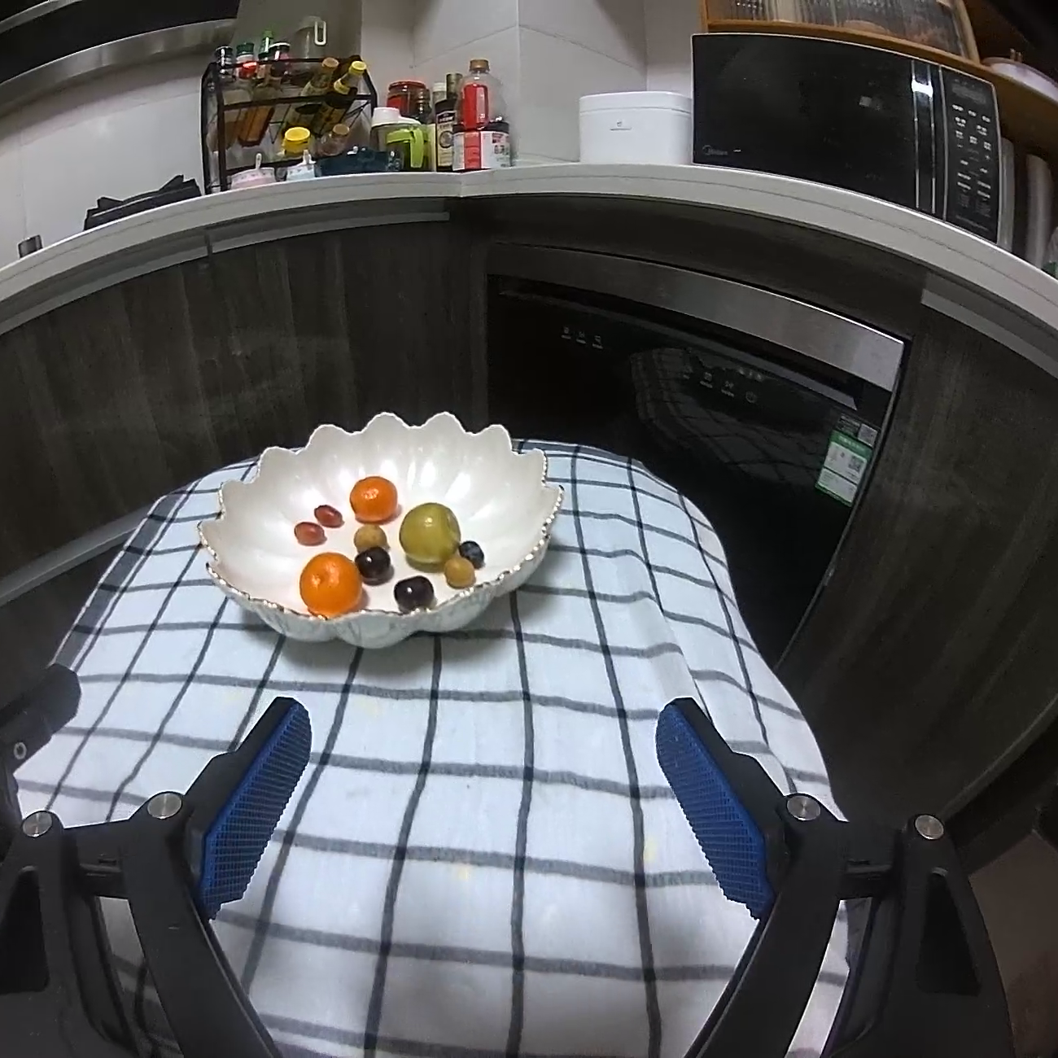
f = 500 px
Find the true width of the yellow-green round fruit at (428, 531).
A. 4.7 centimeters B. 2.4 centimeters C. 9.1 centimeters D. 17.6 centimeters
A. 4.7 centimeters
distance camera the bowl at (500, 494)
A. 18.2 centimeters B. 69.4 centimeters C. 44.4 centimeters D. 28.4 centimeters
C. 44.4 centimeters
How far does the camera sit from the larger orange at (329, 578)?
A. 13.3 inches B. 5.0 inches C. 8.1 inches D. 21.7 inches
A. 13.3 inches
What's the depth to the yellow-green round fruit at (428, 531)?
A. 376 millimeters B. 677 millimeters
A. 376 millimeters
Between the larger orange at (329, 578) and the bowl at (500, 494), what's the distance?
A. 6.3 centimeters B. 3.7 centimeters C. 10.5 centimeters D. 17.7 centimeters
D. 17.7 centimeters
